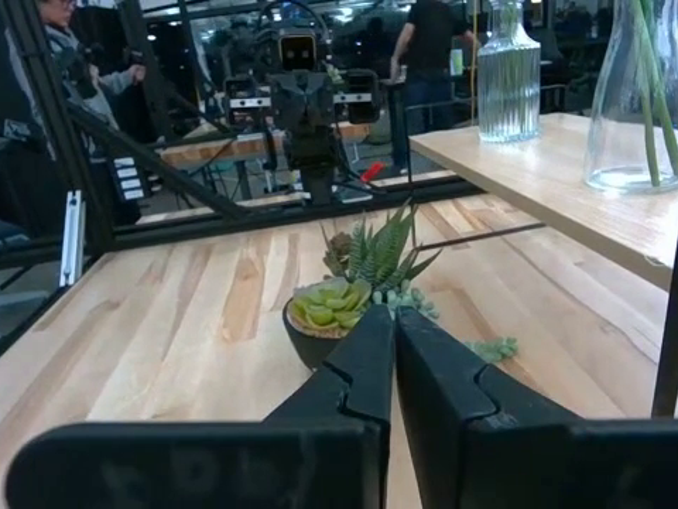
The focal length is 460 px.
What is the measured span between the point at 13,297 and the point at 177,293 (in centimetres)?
212.6

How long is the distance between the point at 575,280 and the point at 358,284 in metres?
0.255

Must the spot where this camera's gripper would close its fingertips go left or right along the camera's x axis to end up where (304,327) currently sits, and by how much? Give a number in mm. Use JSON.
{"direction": "left", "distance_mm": 41}

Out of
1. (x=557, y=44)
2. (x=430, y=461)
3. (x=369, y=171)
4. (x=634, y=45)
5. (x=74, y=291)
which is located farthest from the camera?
(x=557, y=44)

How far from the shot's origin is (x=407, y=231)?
381 mm

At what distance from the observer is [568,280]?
471 mm

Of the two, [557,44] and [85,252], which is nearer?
[85,252]

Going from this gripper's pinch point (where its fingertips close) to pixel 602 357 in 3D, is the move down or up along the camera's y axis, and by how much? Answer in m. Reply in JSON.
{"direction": "down", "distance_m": 0.064}

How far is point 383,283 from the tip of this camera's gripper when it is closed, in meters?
0.255

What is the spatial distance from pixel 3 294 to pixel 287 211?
213.9 centimetres

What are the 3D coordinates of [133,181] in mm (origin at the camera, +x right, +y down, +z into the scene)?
(-346, -123, 787)

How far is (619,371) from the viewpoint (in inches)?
13.39

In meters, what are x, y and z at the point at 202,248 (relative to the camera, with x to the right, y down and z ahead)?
(-0.208, -0.010, 0.714)

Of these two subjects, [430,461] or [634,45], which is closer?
[430,461]

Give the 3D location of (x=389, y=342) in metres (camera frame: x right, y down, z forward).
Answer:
(0.009, 0.016, 0.084)

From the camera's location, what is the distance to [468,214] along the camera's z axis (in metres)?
0.687

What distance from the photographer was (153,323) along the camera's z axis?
1.702 ft

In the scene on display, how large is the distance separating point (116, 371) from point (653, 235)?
1.456ft

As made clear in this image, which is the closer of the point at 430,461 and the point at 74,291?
the point at 430,461

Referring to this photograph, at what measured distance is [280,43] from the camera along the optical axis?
1.751ft

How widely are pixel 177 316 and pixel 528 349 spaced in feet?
1.217

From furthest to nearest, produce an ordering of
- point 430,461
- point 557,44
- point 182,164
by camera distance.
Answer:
point 557,44, point 182,164, point 430,461

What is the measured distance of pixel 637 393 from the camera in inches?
12.53

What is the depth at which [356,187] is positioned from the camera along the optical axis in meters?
0.789

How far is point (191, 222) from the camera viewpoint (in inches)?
30.96

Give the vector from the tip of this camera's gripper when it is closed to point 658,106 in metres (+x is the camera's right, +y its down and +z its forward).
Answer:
(0.166, -0.102, 0.141)

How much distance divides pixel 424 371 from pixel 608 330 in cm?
38.3
